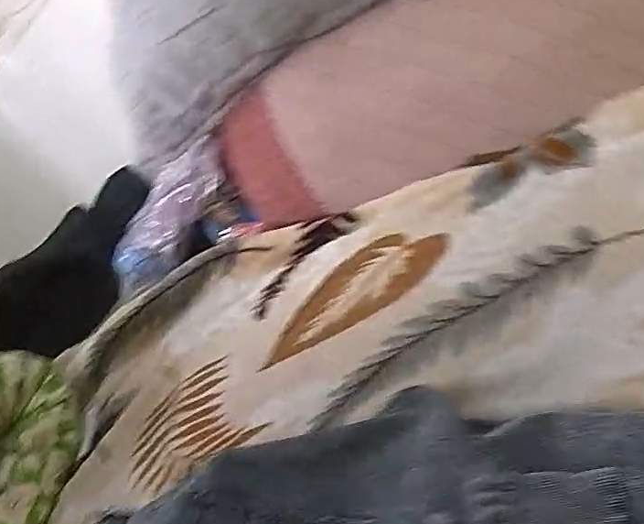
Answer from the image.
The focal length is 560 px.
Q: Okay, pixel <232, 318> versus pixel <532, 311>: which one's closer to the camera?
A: pixel <532, 311>
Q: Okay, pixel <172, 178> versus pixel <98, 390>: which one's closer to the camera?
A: pixel <98, 390>
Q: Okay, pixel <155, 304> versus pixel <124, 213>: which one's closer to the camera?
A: pixel <155, 304>
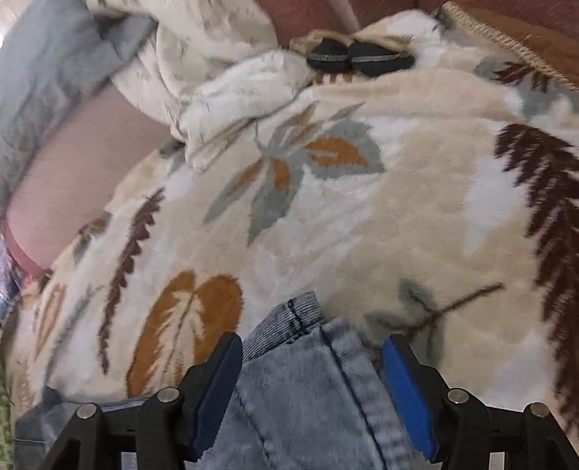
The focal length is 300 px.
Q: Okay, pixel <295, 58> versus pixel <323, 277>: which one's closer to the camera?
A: pixel <323, 277>
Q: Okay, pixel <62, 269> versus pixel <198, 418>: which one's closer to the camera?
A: pixel <198, 418>
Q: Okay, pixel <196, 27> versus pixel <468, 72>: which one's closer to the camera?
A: pixel <468, 72>
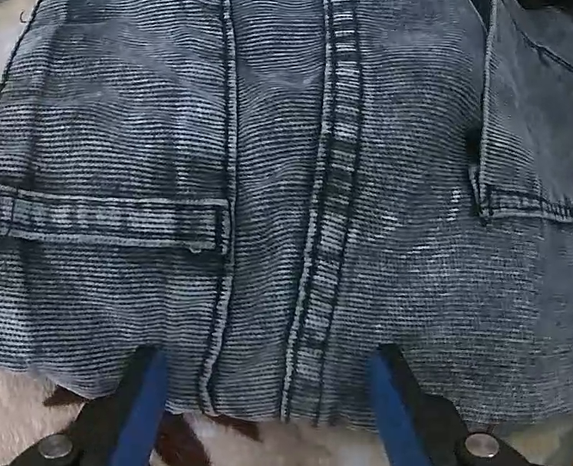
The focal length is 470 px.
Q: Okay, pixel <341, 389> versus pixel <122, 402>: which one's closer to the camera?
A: pixel <122, 402>
